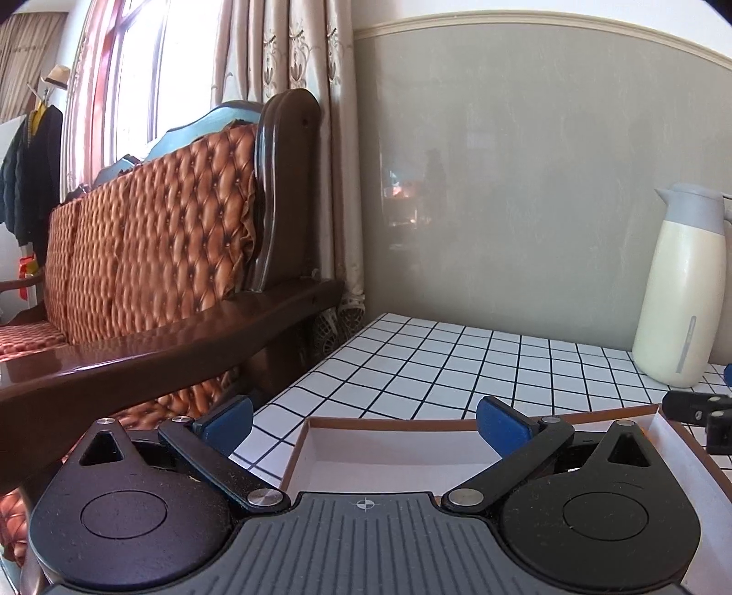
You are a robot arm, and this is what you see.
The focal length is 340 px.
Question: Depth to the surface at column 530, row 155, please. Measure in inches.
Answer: 18.2 inches.

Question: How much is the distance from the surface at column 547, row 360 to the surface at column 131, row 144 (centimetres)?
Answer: 185.6 centimetres.

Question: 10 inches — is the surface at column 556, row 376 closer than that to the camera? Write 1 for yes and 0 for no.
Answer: 0

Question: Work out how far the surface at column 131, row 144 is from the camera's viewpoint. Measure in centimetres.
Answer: 123.2 centimetres.

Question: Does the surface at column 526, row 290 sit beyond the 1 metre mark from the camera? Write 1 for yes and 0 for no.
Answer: 0

